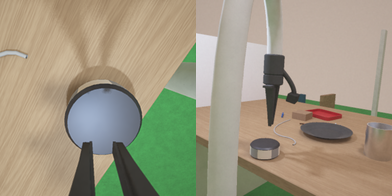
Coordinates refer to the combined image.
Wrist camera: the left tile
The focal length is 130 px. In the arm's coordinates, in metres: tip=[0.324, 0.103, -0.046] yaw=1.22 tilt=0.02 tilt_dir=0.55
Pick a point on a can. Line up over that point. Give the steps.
Can: pixel (102, 115)
Where the gripper would land: (96, 113)
Offset right in the picture ≈ 0.007 m
Offset up in the picture ≈ -0.002 m
Picture right, in the arm's axes = (cos(yaw), sin(yaw)) = (cos(1.22), sin(1.22)) = (0.344, 0.939)
Picture up, in the arm's axes = (-sin(yaw), cos(yaw)) = (-0.939, 0.344)
Move = offset right × picture right + offset up × picture up = 0.007 × (0.344, 0.939) + (-0.002) × (-0.939, 0.344) = (0.004, 0.006) m
New position = tip + move = (0.324, 0.103) + (0.004, 0.006) = (0.328, 0.109) m
Length of the move = √(0.004² + 0.006²) = 0.007 m
Lined up before moving (within 0.02 m)? 0.007 < 0.02, so yes
